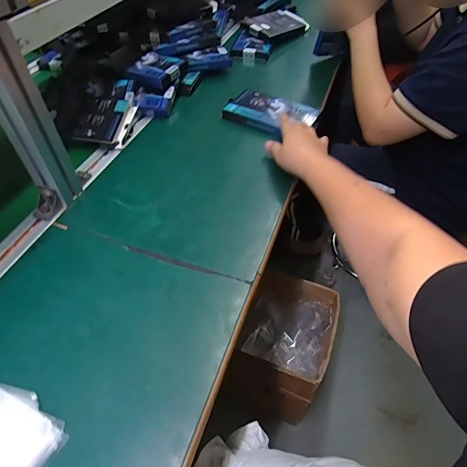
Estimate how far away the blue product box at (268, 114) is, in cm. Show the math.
Edge pixels: (228, 101), (312, 125)
True size ≈ 16.5 cm
Apparent size = √((312 - 228)² + (125 - 101)²) = 87 px
Focal length ≈ 340 px
Distance from the camera = focal length · true size / apparent size = 340 · 16.5 / 87 = 64.5 cm
